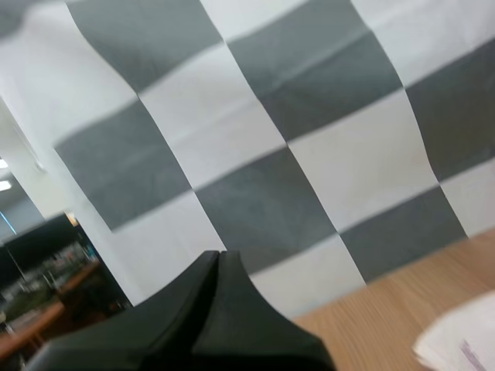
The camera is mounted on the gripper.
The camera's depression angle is 6 degrees.
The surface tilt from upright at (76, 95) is 4 degrees.
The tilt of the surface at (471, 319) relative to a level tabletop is 22 degrees.
